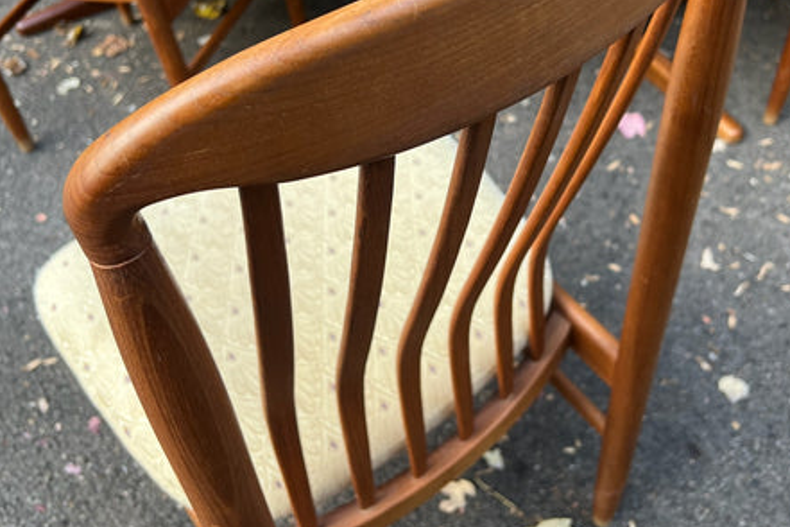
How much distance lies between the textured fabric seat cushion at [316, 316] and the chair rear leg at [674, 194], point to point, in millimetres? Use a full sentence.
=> Taking depth into account, the textured fabric seat cushion at [316, 316] and the chair rear leg at [674, 194] are 393 millimetres apart.
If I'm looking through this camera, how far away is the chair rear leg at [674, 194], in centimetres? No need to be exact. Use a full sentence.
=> The depth of the chair rear leg at [674, 194] is 94 centimetres.
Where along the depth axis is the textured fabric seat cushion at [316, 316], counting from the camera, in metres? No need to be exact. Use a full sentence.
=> Relative to the camera, the textured fabric seat cushion at [316, 316] sits at a depth of 1.10 metres.
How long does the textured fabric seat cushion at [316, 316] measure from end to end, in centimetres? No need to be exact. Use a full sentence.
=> Measured along its longest side, the textured fabric seat cushion at [316, 316] is about 52 centimetres.
